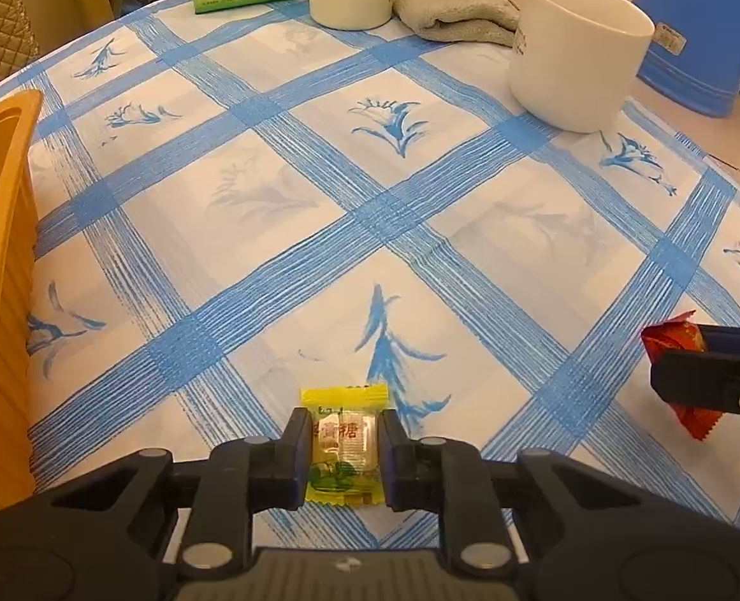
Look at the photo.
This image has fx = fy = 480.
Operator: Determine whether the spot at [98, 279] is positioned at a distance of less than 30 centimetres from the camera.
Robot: Yes.
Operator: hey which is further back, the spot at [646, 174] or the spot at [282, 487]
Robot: The spot at [646, 174].
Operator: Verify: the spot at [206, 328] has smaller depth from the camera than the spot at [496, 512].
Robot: No.
